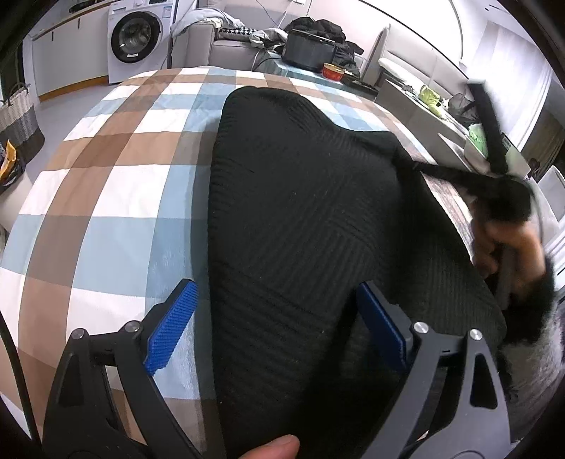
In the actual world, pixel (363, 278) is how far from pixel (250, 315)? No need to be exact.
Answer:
I'd say 0.08 m.
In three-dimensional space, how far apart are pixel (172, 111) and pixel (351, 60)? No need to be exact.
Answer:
It comes to 1.51 m.
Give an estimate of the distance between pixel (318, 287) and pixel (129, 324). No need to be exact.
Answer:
About 0.10 m.
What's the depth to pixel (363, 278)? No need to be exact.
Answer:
Roughly 0.13 m from the viewpoint.
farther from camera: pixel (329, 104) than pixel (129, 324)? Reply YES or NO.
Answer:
YES
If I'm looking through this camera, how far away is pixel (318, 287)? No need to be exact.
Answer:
I'd say 0.12 m.
